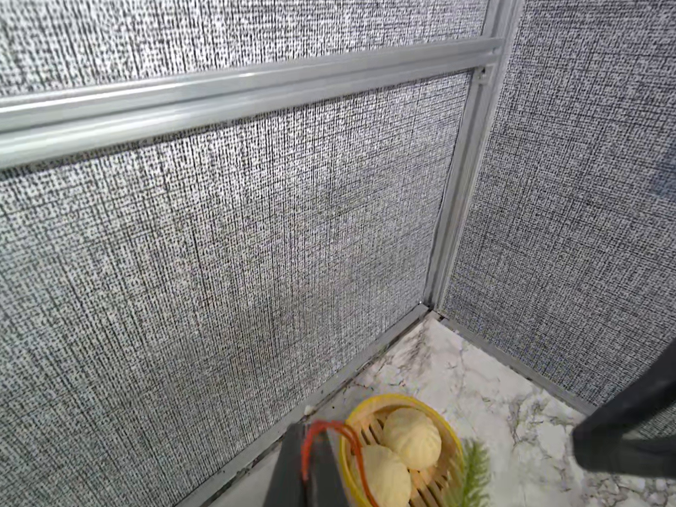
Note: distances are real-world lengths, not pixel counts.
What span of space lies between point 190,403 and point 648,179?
652mm

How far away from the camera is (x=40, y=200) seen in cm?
21.0

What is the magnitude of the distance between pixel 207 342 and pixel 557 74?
1.921 ft

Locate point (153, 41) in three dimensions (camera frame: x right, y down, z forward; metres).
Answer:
(-0.131, -0.140, 0.220)

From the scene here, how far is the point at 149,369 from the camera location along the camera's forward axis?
33.8 centimetres

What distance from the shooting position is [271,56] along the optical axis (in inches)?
11.44

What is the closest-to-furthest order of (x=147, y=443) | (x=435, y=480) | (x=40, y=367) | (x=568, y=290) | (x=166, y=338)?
1. (x=40, y=367)
2. (x=166, y=338)
3. (x=147, y=443)
4. (x=435, y=480)
5. (x=568, y=290)

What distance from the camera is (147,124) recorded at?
219 mm

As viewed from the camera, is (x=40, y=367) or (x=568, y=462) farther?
(x=568, y=462)

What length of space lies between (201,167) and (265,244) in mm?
122

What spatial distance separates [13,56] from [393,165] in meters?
0.42

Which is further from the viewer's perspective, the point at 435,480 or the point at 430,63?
the point at 435,480

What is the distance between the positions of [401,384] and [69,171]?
54.3cm

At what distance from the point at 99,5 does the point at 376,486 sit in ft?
1.63

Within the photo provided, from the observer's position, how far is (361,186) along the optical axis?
466 mm

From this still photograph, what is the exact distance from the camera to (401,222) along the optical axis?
1.917ft

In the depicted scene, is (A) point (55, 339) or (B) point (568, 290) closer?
(A) point (55, 339)

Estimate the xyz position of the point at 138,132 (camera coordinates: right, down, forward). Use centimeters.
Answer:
(-13.9, -7.9, 21.6)

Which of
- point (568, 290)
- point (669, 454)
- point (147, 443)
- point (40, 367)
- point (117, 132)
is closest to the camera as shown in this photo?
point (669, 454)

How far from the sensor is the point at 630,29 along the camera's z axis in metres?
0.45

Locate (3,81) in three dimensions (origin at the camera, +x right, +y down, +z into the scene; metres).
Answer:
(-0.197, -0.095, 0.173)

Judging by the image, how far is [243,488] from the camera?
6.9 cm

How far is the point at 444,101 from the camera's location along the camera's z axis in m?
0.52
